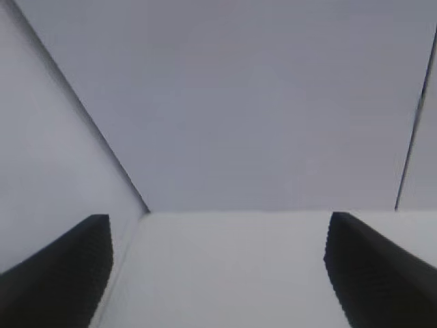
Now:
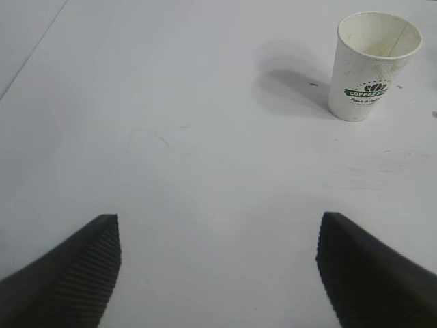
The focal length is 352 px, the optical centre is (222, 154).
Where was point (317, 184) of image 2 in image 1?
out of view
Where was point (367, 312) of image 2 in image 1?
on the gripper
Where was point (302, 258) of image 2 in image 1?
out of view
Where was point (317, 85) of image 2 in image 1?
out of view
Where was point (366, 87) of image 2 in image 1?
out of view
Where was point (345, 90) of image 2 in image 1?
out of view
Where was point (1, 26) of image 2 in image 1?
out of view
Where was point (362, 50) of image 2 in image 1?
out of view
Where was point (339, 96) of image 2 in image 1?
out of view
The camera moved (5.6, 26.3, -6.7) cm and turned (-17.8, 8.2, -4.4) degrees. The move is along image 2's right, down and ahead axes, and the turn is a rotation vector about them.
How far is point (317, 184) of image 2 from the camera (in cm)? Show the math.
In image 1: out of view, so can't triangulate
Depth ≈ 40.0 cm
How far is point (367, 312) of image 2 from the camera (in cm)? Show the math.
In image 1: it moves with the camera, so can't triangulate
Depth ≈ 8.9 cm
